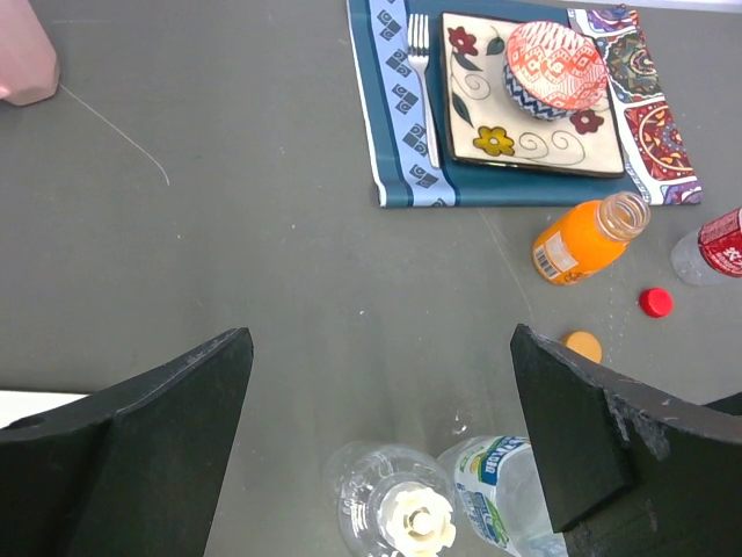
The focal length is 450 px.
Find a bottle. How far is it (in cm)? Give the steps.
Pixel: (591, 237)
Opposite edges: (541, 273), (641, 198)
Apparent size = √((641 − 541)² + (273 − 198)²) = 125 px
Physical size ≈ 11.6 cm
Depth = focal length × physical size ÷ apparent size = 450 × 11.6 ÷ 125 = 41.8 cm
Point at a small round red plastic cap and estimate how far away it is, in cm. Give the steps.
Pixel: (655, 301)
Opposite edges: (639, 302), (673, 302)
Apparent size = 673 − 639 = 34 px
Physical size ≈ 3.6 cm
Depth = focal length × physical size ÷ apparent size = 450 × 3.6 ÷ 34 = 47.6 cm
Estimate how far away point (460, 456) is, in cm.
33.6
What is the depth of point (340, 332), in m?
0.416
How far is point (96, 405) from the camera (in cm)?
8.5
